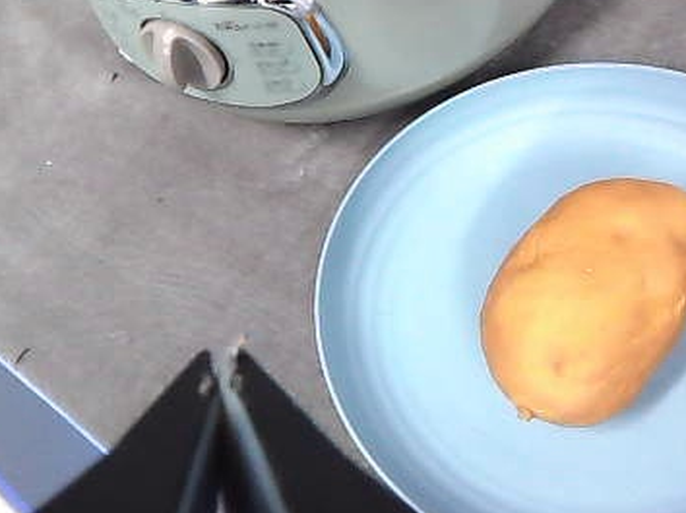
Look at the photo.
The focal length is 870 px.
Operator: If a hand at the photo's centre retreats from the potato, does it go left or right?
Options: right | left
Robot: left
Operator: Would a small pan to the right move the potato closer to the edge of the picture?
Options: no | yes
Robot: no
